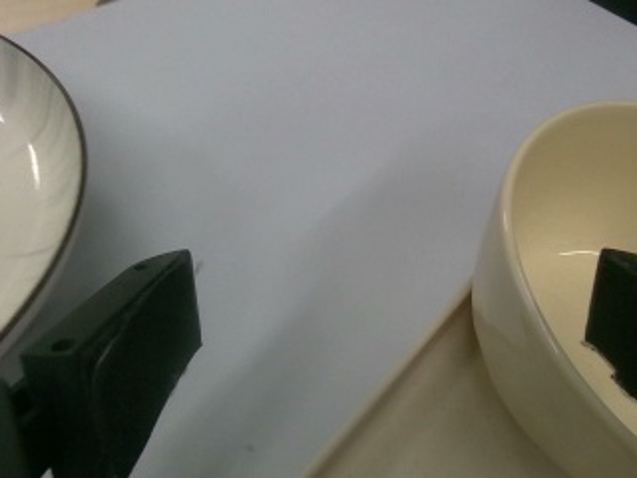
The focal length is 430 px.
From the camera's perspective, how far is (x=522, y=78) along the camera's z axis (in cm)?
24.2

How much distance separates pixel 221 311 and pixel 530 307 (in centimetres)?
10.0

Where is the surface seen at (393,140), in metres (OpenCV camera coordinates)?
(0.036, -0.047, 0.204)

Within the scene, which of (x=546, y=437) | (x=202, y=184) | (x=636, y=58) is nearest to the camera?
(x=546, y=437)

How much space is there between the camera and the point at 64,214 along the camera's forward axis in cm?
13.9

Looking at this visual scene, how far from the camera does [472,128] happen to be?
8.48 inches

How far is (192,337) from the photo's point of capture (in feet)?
0.297

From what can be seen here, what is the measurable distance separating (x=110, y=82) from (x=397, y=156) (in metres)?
0.135

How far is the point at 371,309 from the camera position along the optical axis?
0.157 m

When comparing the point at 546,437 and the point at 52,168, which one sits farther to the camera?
the point at 52,168

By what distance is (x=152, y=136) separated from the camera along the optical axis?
18.9 cm

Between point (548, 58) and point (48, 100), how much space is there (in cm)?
26.4

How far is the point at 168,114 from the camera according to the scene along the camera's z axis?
19.7cm

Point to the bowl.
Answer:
(624, 247)

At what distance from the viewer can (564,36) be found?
0.272m

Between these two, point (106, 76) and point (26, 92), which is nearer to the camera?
point (26, 92)

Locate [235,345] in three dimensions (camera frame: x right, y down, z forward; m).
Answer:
(-0.027, 0.035, 0.146)

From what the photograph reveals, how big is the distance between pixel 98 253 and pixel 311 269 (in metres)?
0.076
